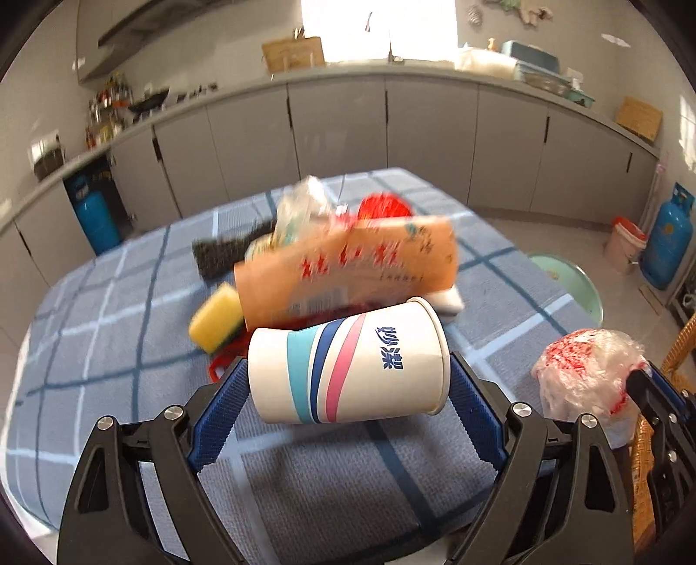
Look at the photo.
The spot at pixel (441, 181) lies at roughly 1192 mm from the camera.
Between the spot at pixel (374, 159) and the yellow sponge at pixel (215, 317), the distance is 1165 mm.
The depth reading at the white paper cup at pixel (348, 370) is 106 mm.
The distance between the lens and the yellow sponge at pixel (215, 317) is 190 mm.
